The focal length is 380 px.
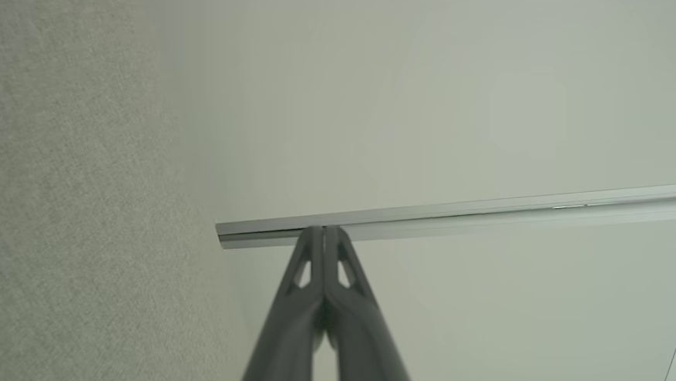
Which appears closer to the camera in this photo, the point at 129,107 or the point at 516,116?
the point at 129,107

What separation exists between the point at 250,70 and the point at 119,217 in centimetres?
47.6

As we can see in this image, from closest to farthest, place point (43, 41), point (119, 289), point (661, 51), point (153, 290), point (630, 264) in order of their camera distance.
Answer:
point (43, 41) → point (119, 289) → point (153, 290) → point (661, 51) → point (630, 264)

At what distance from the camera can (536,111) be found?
658mm

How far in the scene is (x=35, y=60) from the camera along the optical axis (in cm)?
18.7

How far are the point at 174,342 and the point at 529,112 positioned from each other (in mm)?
640

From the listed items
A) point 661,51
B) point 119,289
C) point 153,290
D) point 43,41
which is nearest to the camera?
point 43,41

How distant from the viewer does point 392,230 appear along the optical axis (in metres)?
0.749

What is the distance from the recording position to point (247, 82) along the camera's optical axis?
26.14 inches

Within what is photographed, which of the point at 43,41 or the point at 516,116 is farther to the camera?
the point at 516,116

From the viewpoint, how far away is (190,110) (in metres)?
0.676

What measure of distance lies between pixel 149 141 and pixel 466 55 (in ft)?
1.729

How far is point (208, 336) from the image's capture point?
332mm

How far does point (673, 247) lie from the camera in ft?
2.363

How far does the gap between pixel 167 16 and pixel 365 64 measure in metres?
0.330

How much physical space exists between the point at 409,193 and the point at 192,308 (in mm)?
496

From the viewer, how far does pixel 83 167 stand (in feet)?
0.690

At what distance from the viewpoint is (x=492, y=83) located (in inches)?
25.43

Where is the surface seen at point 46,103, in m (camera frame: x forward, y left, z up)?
(0.191, 0.148, 0.044)

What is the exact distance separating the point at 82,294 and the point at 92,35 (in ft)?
0.513

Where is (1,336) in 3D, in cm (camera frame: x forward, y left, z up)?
(15.1, 14.2, -6.1)

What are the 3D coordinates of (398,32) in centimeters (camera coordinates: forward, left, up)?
(62.5, -9.7, 25.3)

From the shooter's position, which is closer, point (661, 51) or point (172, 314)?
point (172, 314)
